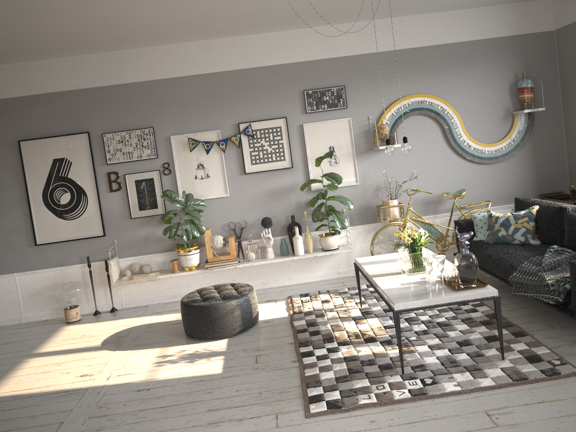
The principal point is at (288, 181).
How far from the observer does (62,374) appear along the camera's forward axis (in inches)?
164

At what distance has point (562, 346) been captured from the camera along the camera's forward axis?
3.51m

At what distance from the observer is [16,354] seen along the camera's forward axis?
4.82 m

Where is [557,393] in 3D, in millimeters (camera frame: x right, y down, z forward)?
(1581, 1242, 2922)

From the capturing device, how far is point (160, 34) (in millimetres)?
5250

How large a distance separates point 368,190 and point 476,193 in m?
1.33

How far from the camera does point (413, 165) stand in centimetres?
602

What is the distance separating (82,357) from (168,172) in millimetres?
2224

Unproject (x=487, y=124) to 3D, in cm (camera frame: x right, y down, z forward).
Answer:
(242, -70, 603)

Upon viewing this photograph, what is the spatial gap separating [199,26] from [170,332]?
122 inches

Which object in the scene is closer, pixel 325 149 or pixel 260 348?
pixel 260 348

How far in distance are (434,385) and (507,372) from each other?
1.61ft

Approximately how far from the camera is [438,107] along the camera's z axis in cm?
595

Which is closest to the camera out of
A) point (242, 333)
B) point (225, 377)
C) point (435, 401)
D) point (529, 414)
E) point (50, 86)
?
point (529, 414)

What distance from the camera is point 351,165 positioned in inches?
235

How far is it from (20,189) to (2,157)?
419 mm

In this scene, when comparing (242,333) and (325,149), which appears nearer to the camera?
(242,333)

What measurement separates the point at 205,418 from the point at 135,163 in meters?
3.42

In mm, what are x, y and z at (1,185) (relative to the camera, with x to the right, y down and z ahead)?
(-3325, 39, 5785)

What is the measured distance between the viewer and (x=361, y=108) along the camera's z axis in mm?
5942

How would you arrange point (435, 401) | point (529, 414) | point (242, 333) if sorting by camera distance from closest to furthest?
point (529, 414) < point (435, 401) < point (242, 333)

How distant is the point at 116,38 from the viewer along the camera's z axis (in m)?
5.20

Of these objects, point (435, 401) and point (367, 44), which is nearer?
point (435, 401)
